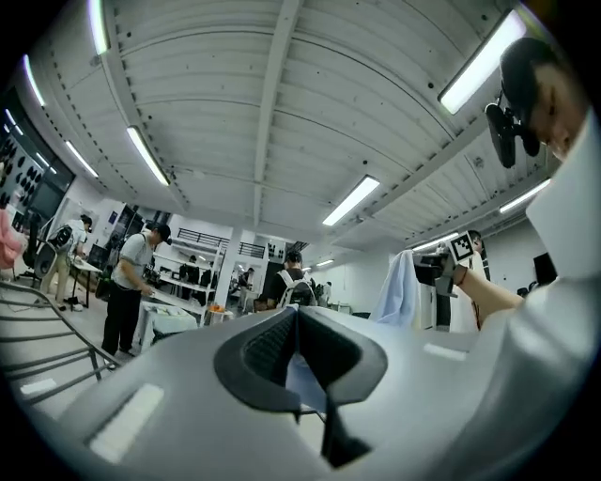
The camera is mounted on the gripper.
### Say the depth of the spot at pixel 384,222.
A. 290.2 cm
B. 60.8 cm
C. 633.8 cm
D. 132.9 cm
A. 290.2 cm

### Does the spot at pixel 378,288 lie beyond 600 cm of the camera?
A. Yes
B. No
B. No

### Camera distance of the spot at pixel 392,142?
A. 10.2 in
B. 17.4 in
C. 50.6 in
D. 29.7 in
C. 50.6 in

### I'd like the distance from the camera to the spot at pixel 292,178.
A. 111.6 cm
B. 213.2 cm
B. 213.2 cm

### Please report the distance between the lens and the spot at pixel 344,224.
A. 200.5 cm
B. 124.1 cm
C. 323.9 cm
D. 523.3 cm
C. 323.9 cm

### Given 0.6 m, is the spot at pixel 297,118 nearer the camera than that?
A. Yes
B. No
B. No

